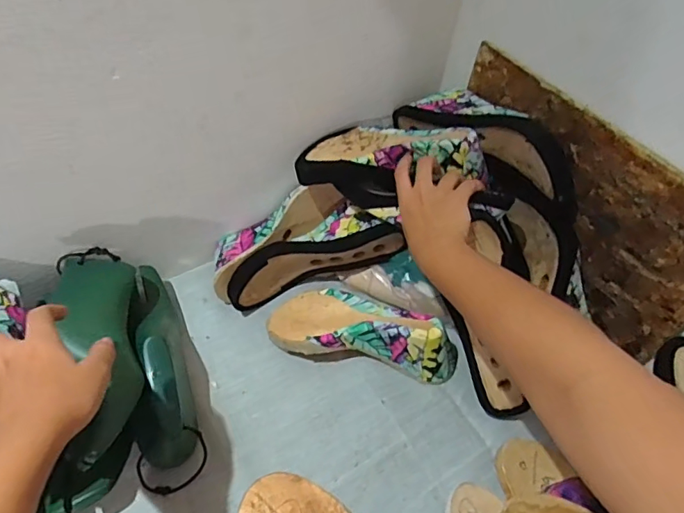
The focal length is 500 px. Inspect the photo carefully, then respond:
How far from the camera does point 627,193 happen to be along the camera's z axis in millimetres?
531

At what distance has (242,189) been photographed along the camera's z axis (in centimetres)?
65.5

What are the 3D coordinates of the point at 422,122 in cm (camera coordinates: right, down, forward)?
(10.4, -17.3, 65.0)

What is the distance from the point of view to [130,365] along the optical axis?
1.587 ft

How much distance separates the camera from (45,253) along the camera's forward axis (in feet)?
1.78

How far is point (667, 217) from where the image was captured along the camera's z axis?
0.50 metres

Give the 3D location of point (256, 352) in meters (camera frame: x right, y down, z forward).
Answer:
(-0.104, 0.117, 0.613)

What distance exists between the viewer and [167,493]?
0.51 metres

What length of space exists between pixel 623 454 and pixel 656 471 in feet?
0.06

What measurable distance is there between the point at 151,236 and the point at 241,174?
0.445 ft

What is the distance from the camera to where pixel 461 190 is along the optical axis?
53.2 centimetres

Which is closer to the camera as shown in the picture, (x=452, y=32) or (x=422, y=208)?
(x=422, y=208)

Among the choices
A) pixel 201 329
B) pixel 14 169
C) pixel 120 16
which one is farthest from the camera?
pixel 201 329

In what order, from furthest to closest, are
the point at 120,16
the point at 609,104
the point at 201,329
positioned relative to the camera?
the point at 201,329, the point at 609,104, the point at 120,16

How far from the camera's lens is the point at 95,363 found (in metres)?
0.36

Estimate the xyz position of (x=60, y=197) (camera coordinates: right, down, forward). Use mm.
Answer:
(-288, -61, 513)

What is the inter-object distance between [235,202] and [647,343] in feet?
1.73

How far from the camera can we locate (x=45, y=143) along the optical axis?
471mm

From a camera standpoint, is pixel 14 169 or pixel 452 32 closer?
pixel 14 169

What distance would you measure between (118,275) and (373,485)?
0.36 metres

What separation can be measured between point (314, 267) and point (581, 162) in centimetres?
33.9

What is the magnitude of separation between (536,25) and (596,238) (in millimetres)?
255

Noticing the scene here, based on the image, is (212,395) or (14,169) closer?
(14,169)
